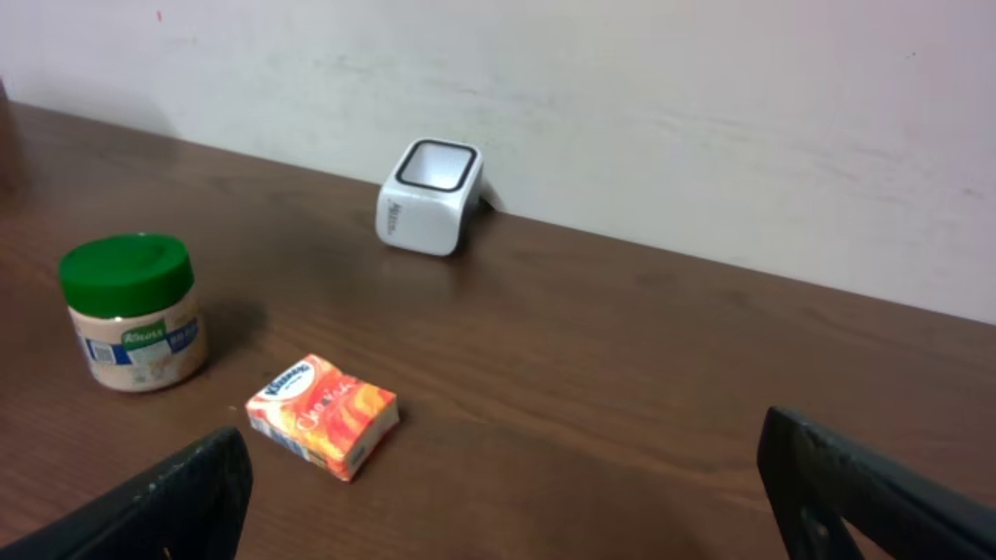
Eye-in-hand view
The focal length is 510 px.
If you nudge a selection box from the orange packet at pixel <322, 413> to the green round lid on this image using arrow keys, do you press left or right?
left
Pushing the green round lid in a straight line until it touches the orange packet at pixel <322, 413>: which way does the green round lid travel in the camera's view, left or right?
right
